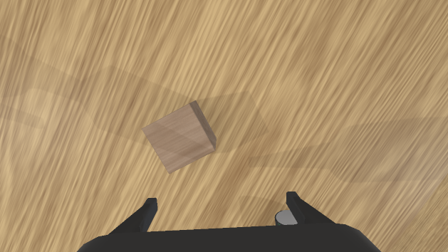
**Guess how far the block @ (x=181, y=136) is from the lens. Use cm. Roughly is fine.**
That's 16 cm.

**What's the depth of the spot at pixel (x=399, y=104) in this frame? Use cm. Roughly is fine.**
The spot at pixel (x=399, y=104) sits about 20 cm away.

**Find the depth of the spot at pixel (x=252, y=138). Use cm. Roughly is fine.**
Roughly 20 cm.

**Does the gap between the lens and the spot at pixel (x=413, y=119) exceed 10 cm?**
Yes.

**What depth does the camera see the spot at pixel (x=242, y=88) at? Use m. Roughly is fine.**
Its depth is about 0.19 m.

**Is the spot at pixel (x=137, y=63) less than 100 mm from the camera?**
No.

